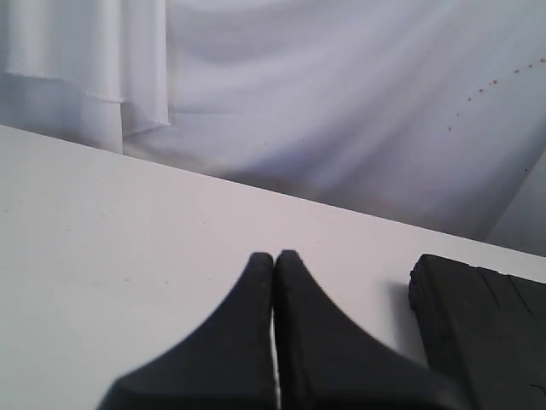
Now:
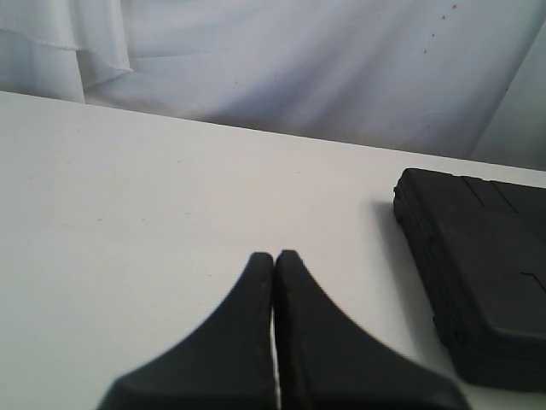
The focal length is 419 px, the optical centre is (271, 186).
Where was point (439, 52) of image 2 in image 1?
[464, 132]
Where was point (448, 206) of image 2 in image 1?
[462, 300]
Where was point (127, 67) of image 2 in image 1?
[166, 122]
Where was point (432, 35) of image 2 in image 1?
[458, 116]
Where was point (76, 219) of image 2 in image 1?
[105, 276]
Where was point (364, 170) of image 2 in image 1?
[382, 245]
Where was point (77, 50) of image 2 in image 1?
[121, 103]
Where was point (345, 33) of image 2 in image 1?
[373, 107]
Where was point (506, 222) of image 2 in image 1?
[519, 324]
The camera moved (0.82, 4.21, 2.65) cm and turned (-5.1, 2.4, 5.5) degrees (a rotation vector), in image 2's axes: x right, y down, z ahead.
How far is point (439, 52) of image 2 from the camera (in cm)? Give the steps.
In image 1: (464, 132)
Lens distortion: small
Without the rotation = (464, 132) rotated by (5.1, -2.4, -5.5) degrees = (438, 77)
Parallax in y = 77 - 52 = 25 px
Pixels from centre = 77 - 186 = -109 px
Depth = (focal length · move down - pixels from centre · move ahead) / parallax = (419 · 4.21 - (-109) · 2.65) / 25 = (1763.99 - (-288.85)) / 25 = 2052.84 / 25 = 82.1 cm
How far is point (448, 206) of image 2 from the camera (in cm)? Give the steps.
In image 1: (462, 300)
Lens distortion: small
Without the rotation = (462, 300) rotated by (5.1, -2.4, -5.5) degrees = (446, 242)
Parallax in y = 242 - 206 = 36 px
Pixels from centre = 242 - 186 = 56 px
Depth = (focal length · move down - pixels from centre · move ahead) / parallax = (419 · 4.21 - 56 · 2.65) / 36 = (1763.99 - 148.4) / 36 = 1615.59 / 36 = 44.9 cm
